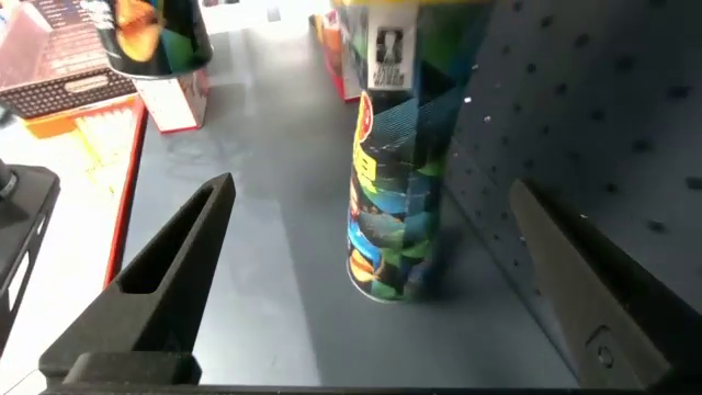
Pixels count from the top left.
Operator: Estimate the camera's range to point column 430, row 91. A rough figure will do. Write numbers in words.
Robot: thirteen centimetres
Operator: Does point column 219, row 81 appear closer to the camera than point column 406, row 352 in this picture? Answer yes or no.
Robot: no
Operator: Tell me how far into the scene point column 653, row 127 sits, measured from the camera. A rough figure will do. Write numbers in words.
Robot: fourteen centimetres
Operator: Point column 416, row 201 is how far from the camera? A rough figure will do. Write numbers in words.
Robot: eighteen centimetres
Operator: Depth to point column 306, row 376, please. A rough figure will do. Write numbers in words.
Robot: twenty-three centimetres
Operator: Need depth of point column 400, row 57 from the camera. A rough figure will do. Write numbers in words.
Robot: twelve centimetres
